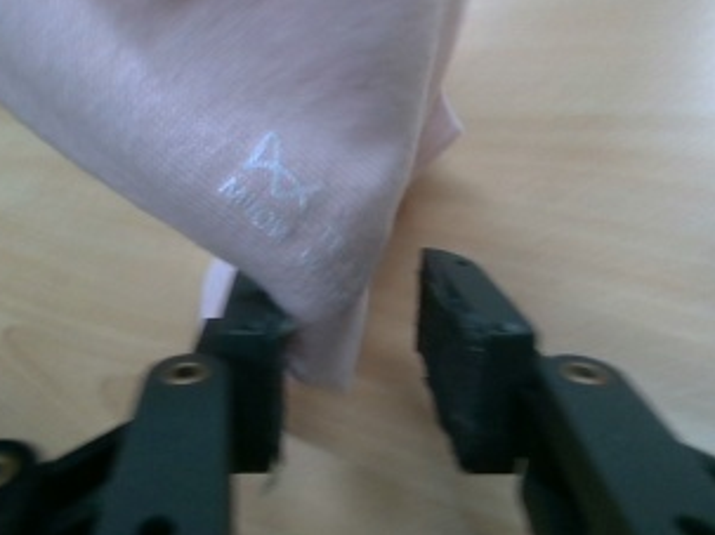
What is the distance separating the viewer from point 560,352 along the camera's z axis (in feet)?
0.387

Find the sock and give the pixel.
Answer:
(286, 133)

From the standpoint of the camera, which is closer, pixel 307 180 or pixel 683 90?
pixel 307 180

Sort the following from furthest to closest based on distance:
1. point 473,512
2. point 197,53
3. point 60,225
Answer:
point 60,225 > point 473,512 > point 197,53

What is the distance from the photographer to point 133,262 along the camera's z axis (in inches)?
6.98

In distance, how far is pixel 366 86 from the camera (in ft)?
0.238

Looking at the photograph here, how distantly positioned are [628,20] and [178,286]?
0.170m

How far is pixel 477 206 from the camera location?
14.7 centimetres

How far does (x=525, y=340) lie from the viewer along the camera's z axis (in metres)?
0.073

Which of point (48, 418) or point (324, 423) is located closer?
point (324, 423)

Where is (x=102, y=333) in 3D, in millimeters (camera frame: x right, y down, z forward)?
(-84, 22, 162)

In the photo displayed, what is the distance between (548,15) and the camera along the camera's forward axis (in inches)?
7.33

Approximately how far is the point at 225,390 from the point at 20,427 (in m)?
0.125

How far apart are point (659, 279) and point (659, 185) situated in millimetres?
28

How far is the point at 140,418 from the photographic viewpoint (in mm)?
59

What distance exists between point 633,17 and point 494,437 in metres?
0.159

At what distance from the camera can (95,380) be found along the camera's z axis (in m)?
0.151

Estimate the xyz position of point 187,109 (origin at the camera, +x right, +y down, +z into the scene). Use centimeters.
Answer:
(-2.2, -2.1, 6.5)
